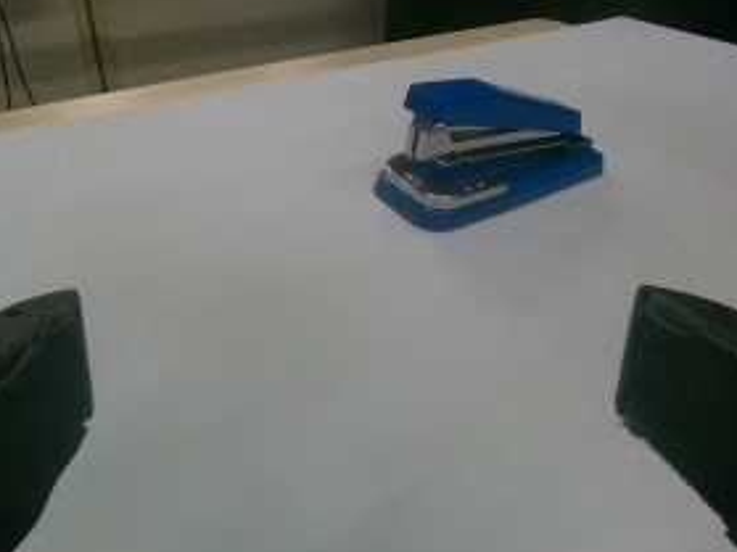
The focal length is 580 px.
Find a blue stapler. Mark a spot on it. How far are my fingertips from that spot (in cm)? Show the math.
Where the fingertips would meet: at (345, 313), depth ~ 11.4 cm
Blue stapler: at (500, 149), depth ~ 29.9 cm
Ahead = object depth - fingertip depth = 29.9 - 11.4 = 18.5 cm
Right of the fingertips ~ 9.7 cm
Down from the fingertips ~ -7.3 cm
Total distance = sqrt(ahead**2 + right**2 + down**2) = sqrt(18.5**2 + 9.7**2 + (-7.3)**2) = 22.1 cm
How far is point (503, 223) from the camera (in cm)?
29.0
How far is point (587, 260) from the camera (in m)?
0.266
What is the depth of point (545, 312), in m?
0.237
